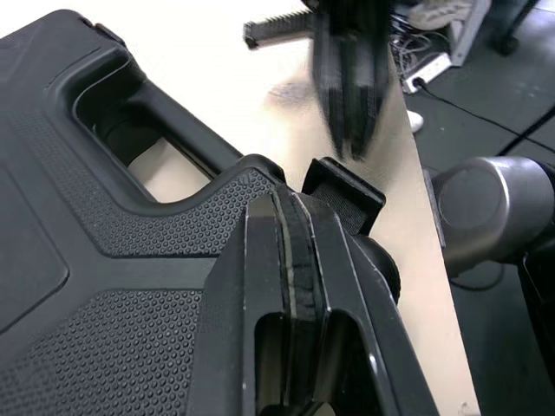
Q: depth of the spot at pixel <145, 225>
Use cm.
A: 10.6 cm
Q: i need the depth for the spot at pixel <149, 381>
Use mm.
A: 83 mm
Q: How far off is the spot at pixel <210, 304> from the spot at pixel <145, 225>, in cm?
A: 5.3 cm
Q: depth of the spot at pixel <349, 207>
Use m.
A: 0.125 m
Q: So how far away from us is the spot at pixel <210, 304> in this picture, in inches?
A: 2.5 in
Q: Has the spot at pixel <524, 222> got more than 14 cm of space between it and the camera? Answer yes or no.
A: yes
